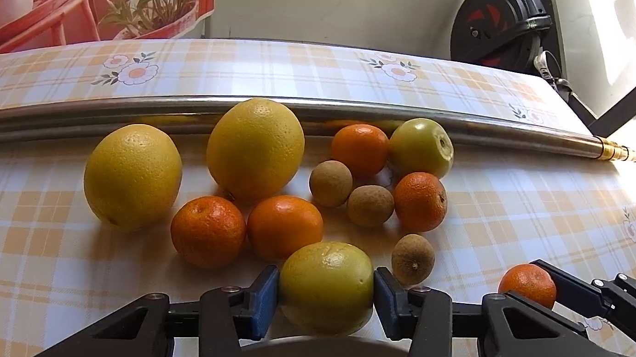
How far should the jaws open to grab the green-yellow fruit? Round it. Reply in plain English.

About 4 cm across.

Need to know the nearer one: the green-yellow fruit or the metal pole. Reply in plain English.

I'd say the green-yellow fruit.

